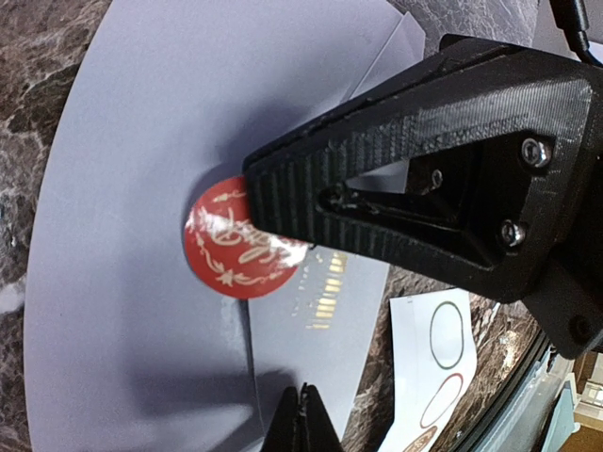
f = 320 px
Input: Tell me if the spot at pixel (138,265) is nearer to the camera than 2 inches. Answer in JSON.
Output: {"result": false}
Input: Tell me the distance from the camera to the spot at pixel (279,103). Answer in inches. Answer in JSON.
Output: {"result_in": 3.4}
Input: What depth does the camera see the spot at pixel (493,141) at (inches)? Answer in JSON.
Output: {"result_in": 2.6}
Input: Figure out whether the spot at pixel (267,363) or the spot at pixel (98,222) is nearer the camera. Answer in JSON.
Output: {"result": "spot at pixel (98,222)"}
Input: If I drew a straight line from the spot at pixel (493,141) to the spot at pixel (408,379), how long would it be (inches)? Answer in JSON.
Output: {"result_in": 3.8}
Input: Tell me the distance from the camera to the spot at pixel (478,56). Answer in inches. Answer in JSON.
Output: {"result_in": 2.4}
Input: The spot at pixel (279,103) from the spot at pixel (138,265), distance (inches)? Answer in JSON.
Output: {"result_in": 2.2}
